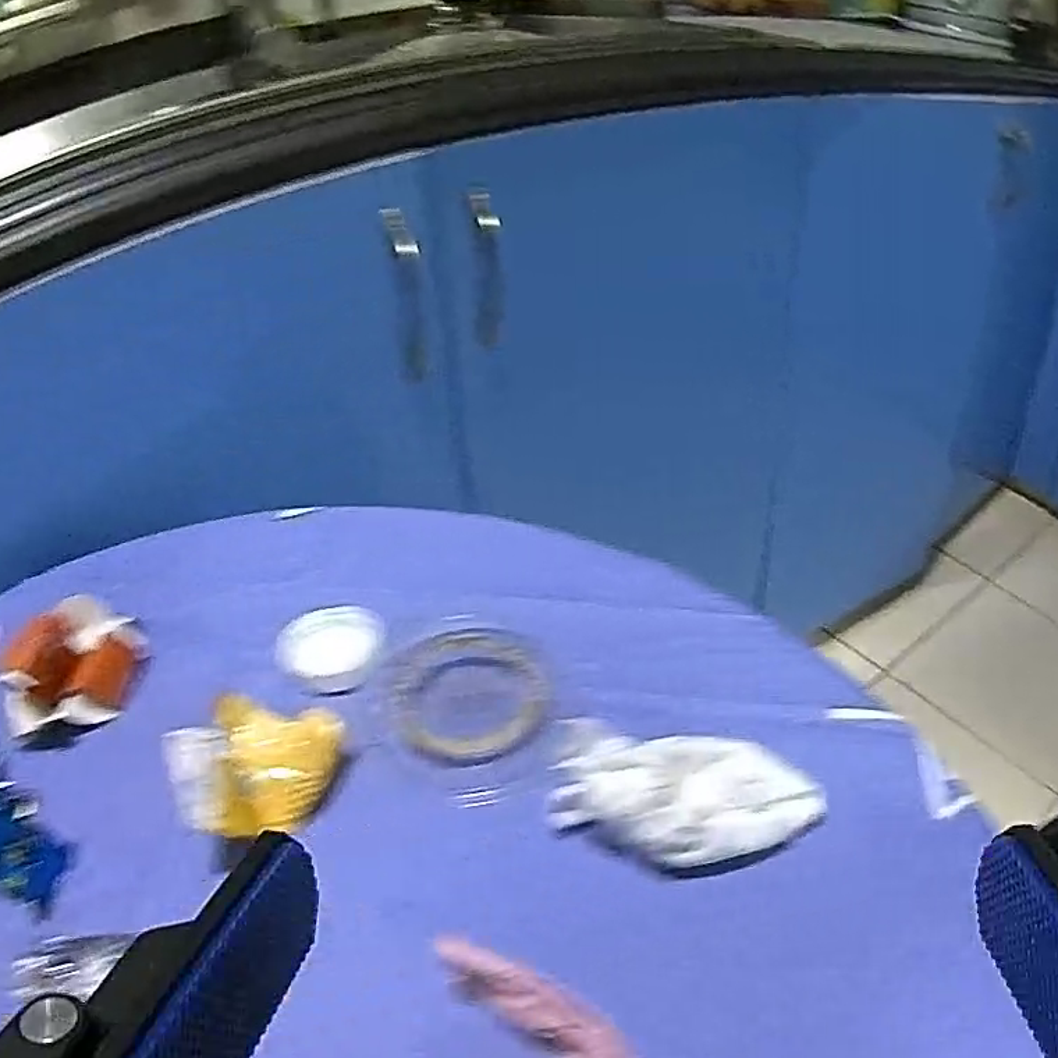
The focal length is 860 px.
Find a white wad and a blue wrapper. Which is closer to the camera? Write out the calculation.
White wad: pixel (691, 802), depth ≈ 26.5 cm
Blue wrapper: pixel (9, 833), depth ≈ 22.8 cm
Compare the depths: 22.8 < 26.5
Closer: blue wrapper
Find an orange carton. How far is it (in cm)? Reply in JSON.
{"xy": [70, 667], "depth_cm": 29.8}
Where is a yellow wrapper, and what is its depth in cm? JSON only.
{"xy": [270, 767], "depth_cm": 27.2}
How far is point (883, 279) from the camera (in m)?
0.810
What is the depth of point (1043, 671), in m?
1.141
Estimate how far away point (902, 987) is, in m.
0.237
